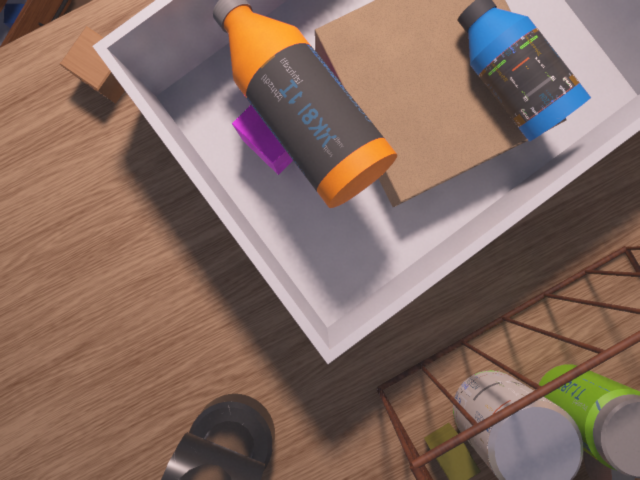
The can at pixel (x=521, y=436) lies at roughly 389 mm from the camera.
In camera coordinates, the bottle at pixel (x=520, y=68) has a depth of 399 mm.
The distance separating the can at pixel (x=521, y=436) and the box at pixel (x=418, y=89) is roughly 299 mm.
